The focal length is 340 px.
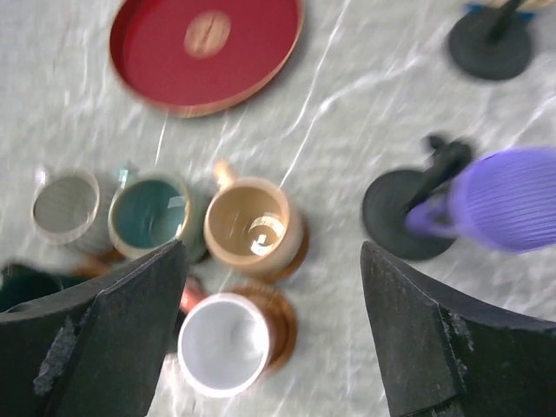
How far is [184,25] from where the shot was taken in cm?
53.7

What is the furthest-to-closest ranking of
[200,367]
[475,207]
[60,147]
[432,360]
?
[60,147]
[200,367]
[475,207]
[432,360]

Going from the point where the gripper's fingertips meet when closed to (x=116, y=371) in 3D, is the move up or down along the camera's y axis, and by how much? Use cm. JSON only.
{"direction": "down", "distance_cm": 2.6}

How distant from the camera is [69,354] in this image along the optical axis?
0.232ft

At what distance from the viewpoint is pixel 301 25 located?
18.68 inches

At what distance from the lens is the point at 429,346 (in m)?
0.077

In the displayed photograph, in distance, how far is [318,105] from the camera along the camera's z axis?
47.0cm

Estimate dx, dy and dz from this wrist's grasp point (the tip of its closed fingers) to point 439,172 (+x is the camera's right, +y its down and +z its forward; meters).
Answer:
(0.125, -0.045, 0.114)

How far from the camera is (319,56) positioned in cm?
49.1

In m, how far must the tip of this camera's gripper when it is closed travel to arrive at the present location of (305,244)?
0.266

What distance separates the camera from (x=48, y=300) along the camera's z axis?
0.279 feet

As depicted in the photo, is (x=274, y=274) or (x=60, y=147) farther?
(x=60, y=147)

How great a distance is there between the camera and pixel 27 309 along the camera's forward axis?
75mm

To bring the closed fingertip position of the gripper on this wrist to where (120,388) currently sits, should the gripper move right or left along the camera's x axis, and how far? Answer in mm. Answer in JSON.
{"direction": "left", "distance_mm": 39}

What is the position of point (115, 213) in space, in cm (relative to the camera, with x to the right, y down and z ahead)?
(-18.4, 0.7, 36.9)

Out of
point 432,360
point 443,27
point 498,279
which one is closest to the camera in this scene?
point 432,360

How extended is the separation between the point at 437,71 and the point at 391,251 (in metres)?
0.258

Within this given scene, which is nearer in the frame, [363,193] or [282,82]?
[363,193]

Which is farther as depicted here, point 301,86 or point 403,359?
point 301,86

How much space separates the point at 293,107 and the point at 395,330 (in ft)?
1.353

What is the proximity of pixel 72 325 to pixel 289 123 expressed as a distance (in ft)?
1.389

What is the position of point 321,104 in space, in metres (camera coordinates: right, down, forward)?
(0.050, -0.140, 0.470)

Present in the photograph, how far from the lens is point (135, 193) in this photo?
388mm

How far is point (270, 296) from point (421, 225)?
189 millimetres

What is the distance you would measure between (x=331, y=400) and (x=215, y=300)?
0.181 metres

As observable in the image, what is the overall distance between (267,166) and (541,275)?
344 mm

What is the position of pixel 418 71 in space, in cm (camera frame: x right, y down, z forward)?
(18.2, -18.4, 46.3)
